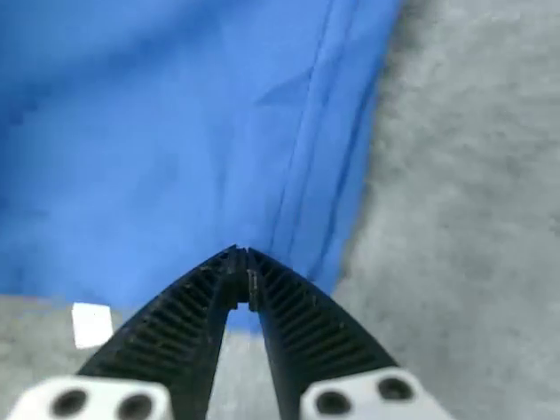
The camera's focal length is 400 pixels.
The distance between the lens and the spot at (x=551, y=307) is 7 in.
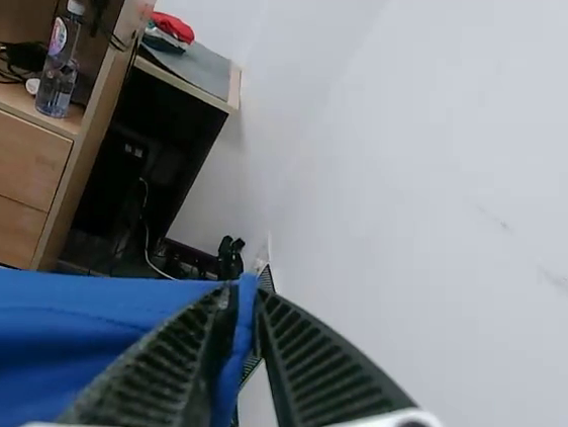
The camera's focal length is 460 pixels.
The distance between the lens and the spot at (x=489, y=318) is 22 in.
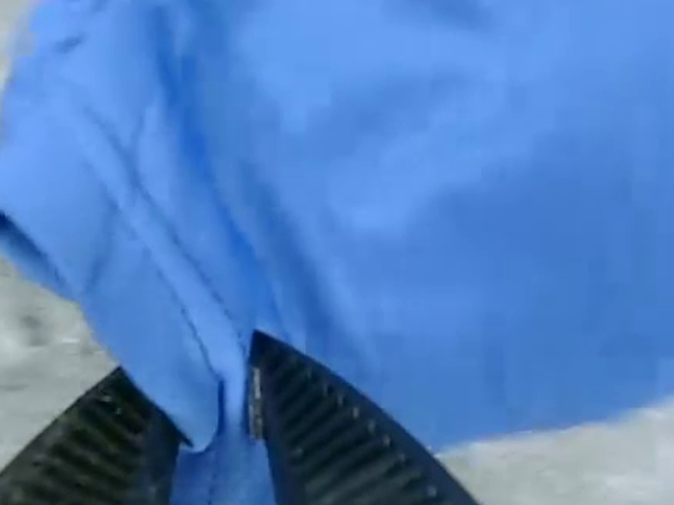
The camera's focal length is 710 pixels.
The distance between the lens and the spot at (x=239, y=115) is 5 in.
